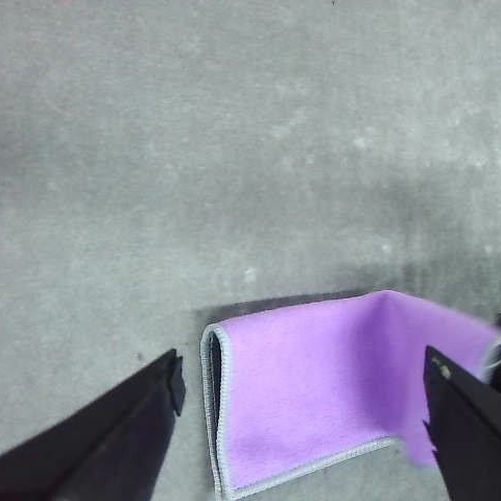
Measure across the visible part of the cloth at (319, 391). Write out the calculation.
Actual size ≈ 16.8 cm
Opposite edges: (205, 412), (485, 362)
Size in pixels = √((485 - 205)² + (412 - 362)²) = 284 px
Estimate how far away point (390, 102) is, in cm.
41.0
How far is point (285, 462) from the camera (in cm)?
30.2
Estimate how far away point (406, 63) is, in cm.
42.4
